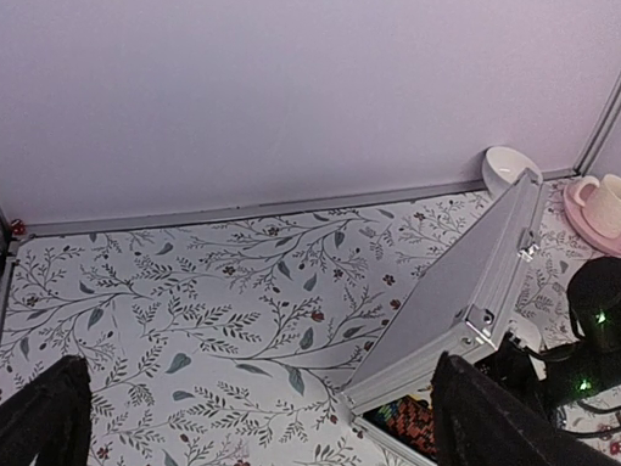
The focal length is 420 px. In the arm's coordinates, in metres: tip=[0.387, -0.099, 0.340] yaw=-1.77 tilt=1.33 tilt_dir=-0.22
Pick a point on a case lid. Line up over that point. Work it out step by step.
Case lid: at (457, 310)
Spot straight below the gripper: below the picture
Offset right in the picture ≈ 0.137 m
Offset up in the picture ≈ 0.090 m
Picture right, in the arm's axes = (cos(yaw), sin(yaw)) = (cos(-1.77), sin(-1.77)) = (-0.198, -0.980)
Picture up, in the arm's axes = (-sin(yaw), cos(yaw)) = (0.980, -0.198)
Move = offset right · picture right + offset up · picture up = 0.137 · (-0.198, -0.980) + 0.090 · (0.980, -0.198) = (0.061, -0.152) m
Goal = tip + move = (0.387, -0.099) + (0.061, -0.152) = (0.448, -0.251) m
Distance to move = √(0.061² + (-0.152)²) = 0.164 m
Lined up to begin with (within 0.02 m)? 0.164 ≥ 0.02, so no
